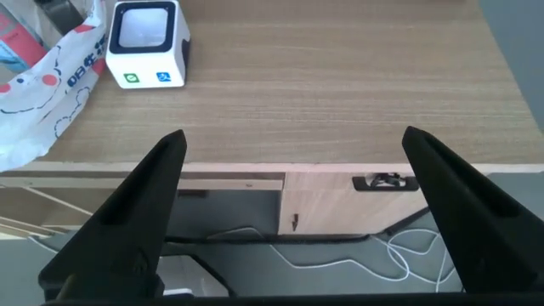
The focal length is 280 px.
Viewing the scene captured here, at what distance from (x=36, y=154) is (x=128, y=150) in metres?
0.115

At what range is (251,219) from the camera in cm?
98.5

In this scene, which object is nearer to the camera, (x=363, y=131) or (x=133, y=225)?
(x=133, y=225)

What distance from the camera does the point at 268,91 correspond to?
0.402m

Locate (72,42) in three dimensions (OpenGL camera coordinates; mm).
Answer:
(-256, 143, -352)

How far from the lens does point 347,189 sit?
50.0cm

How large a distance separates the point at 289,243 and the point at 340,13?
831 mm

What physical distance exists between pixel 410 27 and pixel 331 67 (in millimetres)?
176

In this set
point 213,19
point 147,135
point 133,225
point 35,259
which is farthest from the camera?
point 35,259

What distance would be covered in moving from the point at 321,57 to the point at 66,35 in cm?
35.2

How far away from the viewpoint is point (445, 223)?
9.3 cm

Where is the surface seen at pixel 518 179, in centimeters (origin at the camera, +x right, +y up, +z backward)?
(99.0, -10.7, -110.1)

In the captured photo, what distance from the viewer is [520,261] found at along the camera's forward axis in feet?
0.210

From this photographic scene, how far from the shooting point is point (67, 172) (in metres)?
0.411

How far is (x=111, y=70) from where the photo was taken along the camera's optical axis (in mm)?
371

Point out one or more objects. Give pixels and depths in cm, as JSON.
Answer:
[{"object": "bag", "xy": [38, 93], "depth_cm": 33.4}, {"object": "scanner", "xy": [145, 42], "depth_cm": 36.7}]

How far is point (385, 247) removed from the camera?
105.3 cm

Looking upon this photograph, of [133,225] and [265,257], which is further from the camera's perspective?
[265,257]
